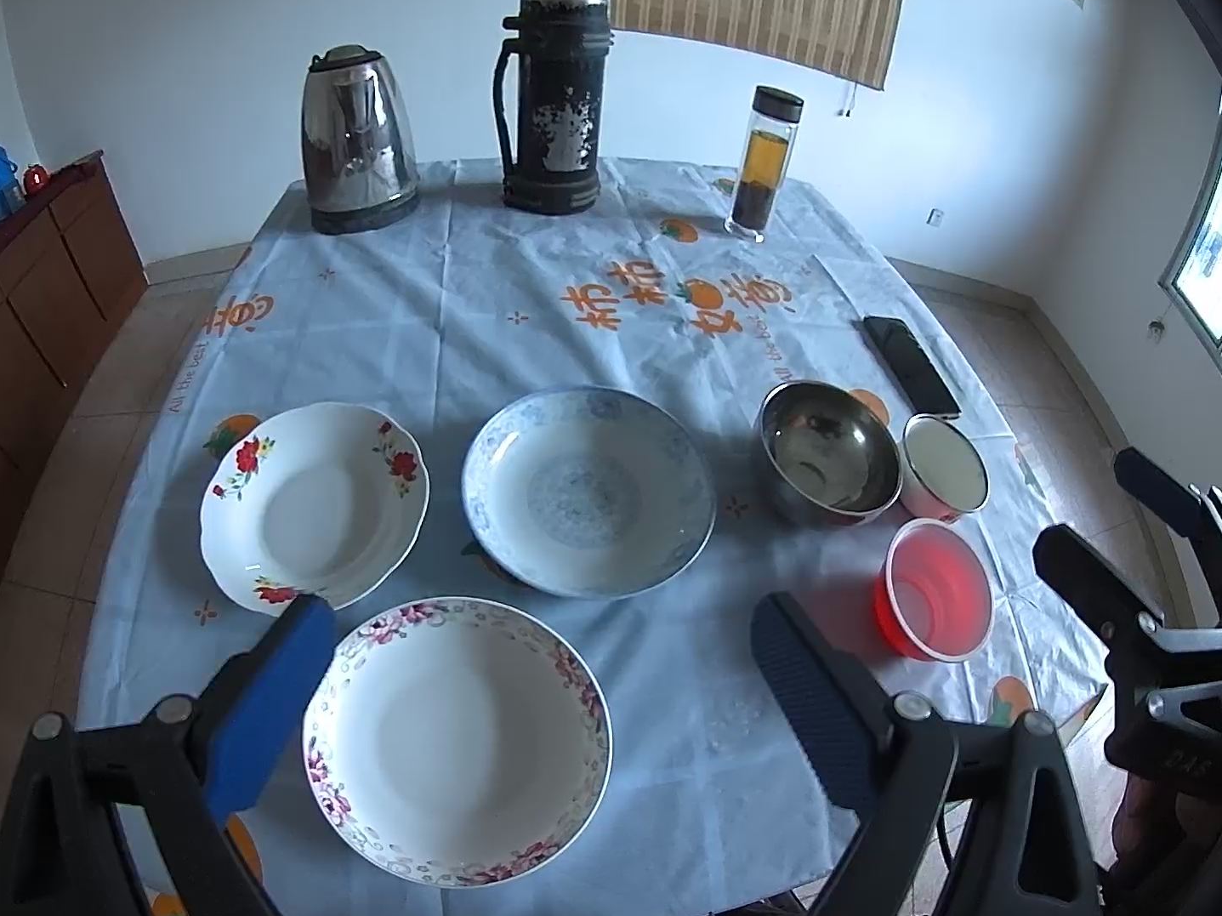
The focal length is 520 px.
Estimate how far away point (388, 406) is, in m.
0.44
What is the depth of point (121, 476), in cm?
133.8
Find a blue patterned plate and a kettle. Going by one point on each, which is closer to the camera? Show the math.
Blue patterned plate: at (586, 489), depth: about 38.7 cm
Kettle: at (354, 125), depth: about 52.4 cm
Compare the depths: 38.7 < 52.4
Closer to the camera: blue patterned plate
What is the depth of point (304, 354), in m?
0.48
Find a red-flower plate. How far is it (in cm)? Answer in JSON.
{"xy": [316, 505], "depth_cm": 37.0}
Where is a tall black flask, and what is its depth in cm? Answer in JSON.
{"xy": [562, 44], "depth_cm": 46.6}
